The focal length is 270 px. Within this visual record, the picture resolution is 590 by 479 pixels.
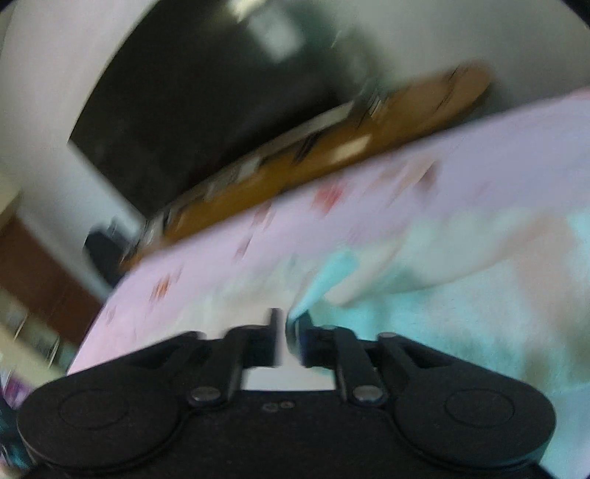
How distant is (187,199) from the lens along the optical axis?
1.18 metres

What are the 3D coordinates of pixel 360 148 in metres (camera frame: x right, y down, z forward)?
(0.187, -0.261, 0.648)

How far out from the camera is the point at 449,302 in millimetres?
189

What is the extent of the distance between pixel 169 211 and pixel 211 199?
0.975ft

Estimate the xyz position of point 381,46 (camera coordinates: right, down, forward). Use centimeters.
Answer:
(33.7, -72.1, 72.9)

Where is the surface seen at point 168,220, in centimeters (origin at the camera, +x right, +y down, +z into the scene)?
(-62.6, -16.0, 135.5)

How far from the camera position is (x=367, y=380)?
0.06 meters

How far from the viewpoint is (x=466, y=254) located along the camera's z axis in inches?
8.13

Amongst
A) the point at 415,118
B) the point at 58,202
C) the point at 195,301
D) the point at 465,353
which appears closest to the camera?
the point at 465,353

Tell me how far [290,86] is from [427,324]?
2.514 ft

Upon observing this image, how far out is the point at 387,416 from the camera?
4.8 centimetres

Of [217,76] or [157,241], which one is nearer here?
[217,76]

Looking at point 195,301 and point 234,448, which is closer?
point 234,448

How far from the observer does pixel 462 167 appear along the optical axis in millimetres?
274

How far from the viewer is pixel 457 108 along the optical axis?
1.673ft

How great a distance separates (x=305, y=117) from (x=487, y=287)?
764 millimetres

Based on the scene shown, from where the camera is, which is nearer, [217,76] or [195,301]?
[195,301]

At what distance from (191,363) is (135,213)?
5.008 ft

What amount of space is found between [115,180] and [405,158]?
1.36 m

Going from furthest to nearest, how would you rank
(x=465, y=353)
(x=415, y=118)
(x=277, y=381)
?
(x=415, y=118), (x=277, y=381), (x=465, y=353)

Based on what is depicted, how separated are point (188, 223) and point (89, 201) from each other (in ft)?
4.65

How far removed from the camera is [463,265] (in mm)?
202

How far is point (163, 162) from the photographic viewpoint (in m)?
1.04
